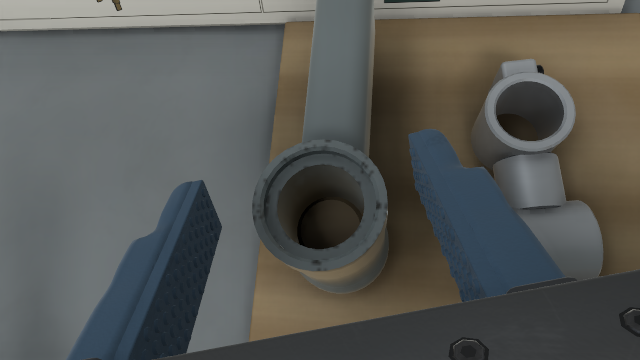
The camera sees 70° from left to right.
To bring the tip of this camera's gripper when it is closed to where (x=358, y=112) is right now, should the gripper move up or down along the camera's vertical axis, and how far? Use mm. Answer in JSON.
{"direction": "up", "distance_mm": 30}

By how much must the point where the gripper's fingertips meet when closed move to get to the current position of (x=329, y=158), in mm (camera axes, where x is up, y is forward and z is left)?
(9, 25, -7)

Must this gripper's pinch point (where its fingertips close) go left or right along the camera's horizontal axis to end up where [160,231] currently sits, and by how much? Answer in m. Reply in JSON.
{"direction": "left", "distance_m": 0.040}

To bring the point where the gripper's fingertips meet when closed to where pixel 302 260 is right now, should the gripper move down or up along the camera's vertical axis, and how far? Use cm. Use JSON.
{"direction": "down", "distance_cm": 2.8}

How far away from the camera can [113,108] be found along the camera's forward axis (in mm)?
301

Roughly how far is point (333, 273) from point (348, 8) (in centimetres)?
12.3

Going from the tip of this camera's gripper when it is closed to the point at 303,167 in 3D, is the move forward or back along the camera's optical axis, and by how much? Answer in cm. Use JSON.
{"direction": "forward", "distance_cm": 2.5}

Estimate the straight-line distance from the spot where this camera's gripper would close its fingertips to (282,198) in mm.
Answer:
31

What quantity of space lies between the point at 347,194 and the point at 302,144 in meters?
0.042

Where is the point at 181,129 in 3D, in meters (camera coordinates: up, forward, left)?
(0.032, 0.289, 0.087)

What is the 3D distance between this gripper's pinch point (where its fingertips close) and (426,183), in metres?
0.043

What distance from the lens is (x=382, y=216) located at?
0.162m

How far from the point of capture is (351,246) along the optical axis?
6.50 inches

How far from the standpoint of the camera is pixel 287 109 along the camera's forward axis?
272 mm

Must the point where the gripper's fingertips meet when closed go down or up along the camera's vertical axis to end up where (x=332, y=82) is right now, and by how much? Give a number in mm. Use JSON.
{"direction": "up", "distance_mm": 44}

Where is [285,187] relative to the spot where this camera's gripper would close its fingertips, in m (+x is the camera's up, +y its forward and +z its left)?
(-0.002, 0.026, 0.010)

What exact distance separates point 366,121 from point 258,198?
2.49 inches

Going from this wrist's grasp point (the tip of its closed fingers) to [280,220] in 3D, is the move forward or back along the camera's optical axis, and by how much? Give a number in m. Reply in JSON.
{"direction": "forward", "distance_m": 0.023}

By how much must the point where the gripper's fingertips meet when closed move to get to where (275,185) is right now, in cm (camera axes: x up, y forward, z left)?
(-0.1, 2.5, 1.4)

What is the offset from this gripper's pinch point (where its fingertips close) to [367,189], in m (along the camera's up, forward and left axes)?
(-0.003, 0.019, -0.021)
